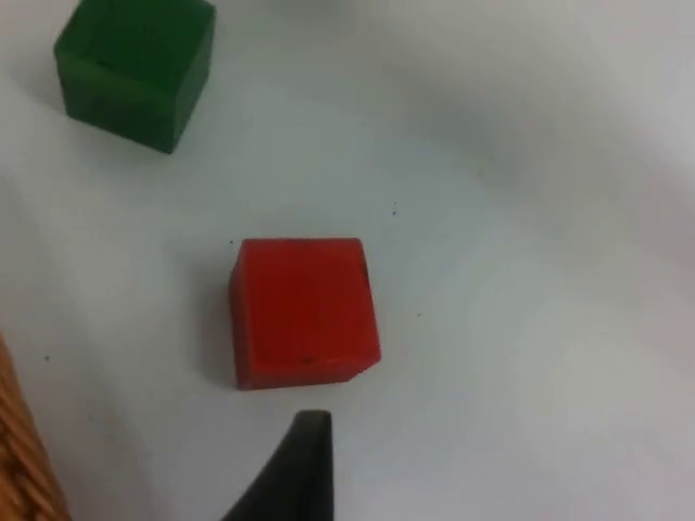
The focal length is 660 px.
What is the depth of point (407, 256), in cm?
32.1
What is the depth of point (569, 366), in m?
0.32
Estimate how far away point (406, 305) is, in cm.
31.2
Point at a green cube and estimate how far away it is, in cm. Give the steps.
Location: (135, 67)
Endpoints: (63, 30), (204, 84)
Size in pixels = √((204 − 63)² + (84 − 30)²) = 151 px
True size ≈ 6.4 cm
Distance from the camera = focal length × true size / size in pixels = 660 × 6.4 / 151 = 28.0 cm
